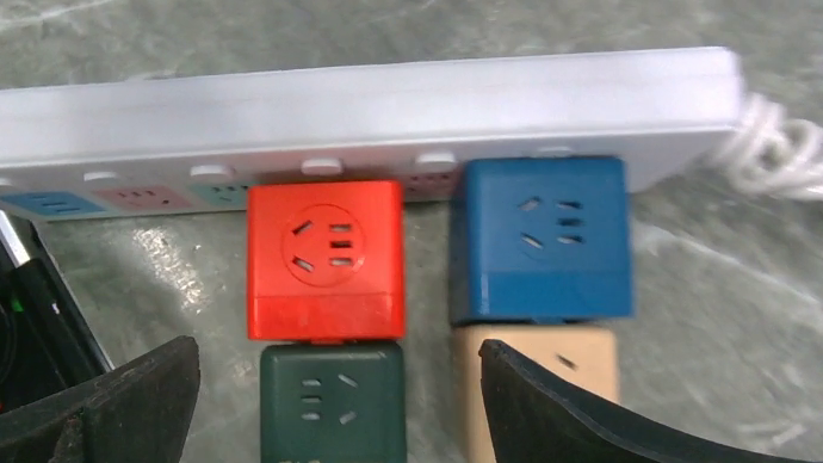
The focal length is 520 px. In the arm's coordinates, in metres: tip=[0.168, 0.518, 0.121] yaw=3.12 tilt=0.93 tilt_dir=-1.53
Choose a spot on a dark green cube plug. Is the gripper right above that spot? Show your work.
Dark green cube plug: at (332, 387)
Going straight down, the gripper lands at: (351, 341)
Error right in the image ≈ -0.009 m
Error up in the image ≈ -0.017 m
Image right, in the arm's axes = (cos(yaw), sin(yaw)) = (cos(3.12), sin(3.12)) = (-1.000, 0.022)
Image up, in the arm's axes = (-sin(yaw), cos(yaw)) = (-0.022, -1.000)
Move = error right · image right + error up · image up = -0.009 · (-1.000, 0.022) + (-0.017) · (-0.022, -1.000) = (0.009, 0.017) m
Target = tip + move = (0.168, 0.518) + (0.009, 0.017) = (0.177, 0.535) m
Distance to move = √(0.009² + 0.017²) = 0.019 m
Lined up (within 0.02 m)? 0.019 < 0.02, so yes
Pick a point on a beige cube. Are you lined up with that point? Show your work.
Beige cube: at (570, 349)
Going straight down, the gripper lands at: (351, 341)
Error right in the image ≈ 0.081 m
Error up in the image ≈ -0.003 m
Image right, in the arm's axes = (cos(yaw), sin(yaw)) = (cos(3.12), sin(3.12)) = (-1.000, 0.022)
Image up, in the arm's axes = (-sin(yaw), cos(yaw)) = (-0.022, -1.000)
Move = error right · image right + error up · image up = 0.081 · (-1.000, 0.022) + (-0.003) · (-0.022, -1.000) = (-0.081, 0.005) m
Target = tip + move = (0.168, 0.518) + (-0.081, 0.005) = (0.087, 0.523) m
Distance to move = √((-0.081)² + 0.005²) = 0.081 m
Lined up (within 0.02 m)? 0.081 ≥ 0.02, so no
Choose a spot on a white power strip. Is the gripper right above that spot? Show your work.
White power strip: at (135, 148)
Going straight down, the gripper lands at: (351, 341)
Error right in the image ≈ -0.073 m
Error up in the image ≈ 0.067 m
Image right, in the arm's axes = (cos(yaw), sin(yaw)) = (cos(3.12), sin(3.12)) = (-1.000, 0.022)
Image up, in the arm's axes = (-sin(yaw), cos(yaw)) = (-0.022, -1.000)
Move = error right · image right + error up · image up = -0.073 · (-1.000, 0.022) + 0.067 · (-0.022, -1.000) = (0.072, -0.069) m
Target = tip + move = (0.168, 0.518) + (0.072, -0.069) = (0.240, 0.449) m
Distance to move = √(0.072² + (-0.069)²) = 0.100 m
Lined up (within 0.02 m)? 0.100 ≥ 0.02, so no
